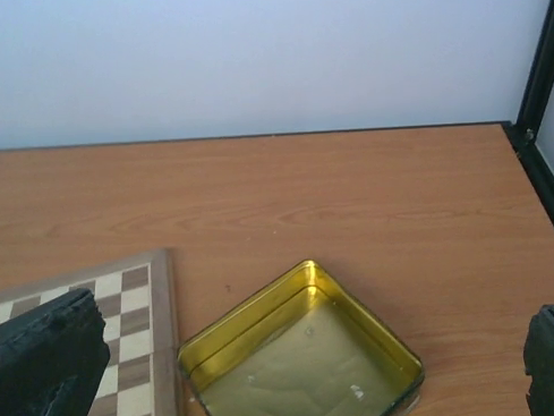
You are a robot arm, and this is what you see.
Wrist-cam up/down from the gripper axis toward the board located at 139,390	Down.
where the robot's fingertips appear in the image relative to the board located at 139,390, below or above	Above.
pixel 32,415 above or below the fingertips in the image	Below.
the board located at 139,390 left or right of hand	Left.
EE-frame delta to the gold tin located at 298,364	1.9 centimetres left, 31.2 centimetres down, 23.4 centimetres forward.
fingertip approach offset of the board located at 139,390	19.8 centimetres.
